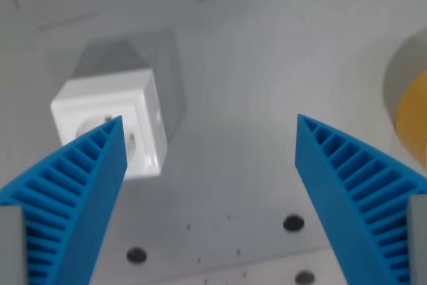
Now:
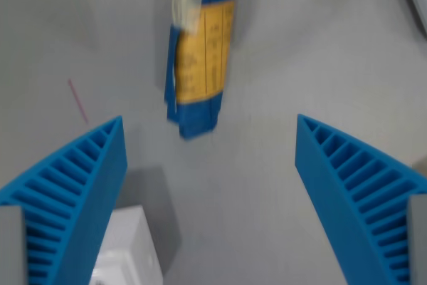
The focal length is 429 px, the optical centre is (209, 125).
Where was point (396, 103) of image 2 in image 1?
out of view
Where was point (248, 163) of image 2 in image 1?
[254, 29]
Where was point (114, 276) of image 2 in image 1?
[127, 113]
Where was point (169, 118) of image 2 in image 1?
out of view
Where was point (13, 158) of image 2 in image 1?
[33, 9]
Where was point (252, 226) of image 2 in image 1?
[253, 96]
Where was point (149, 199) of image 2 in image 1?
[159, 61]
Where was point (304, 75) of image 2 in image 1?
out of view
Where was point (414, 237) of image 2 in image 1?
on the gripper
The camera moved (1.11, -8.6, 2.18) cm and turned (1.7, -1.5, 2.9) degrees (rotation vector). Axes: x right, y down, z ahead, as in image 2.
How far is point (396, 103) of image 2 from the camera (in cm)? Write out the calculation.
In image 1: out of view, so can't triangulate
Estimated depth ≈ 27.0 cm
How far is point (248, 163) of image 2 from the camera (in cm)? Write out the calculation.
In image 1: (254, 29)
Lens distortion: small
Without the rotation = (254, 29) rotated by (-1.7, 1.5, -2.9) degrees = (260, 40)
Parallax in y = 40 - 163 = -123 px
Pixels from centre = 40 - 125 = -85 px
Depth = (focal length * move down - pixels from centre * move ahead) / parallax = (429 * (-8.6) - (-85) * 2.18) / (-123) = (-3689.4 - (-185.3)) / (-123) = -3504.1 / (-123) = 28.5 cm
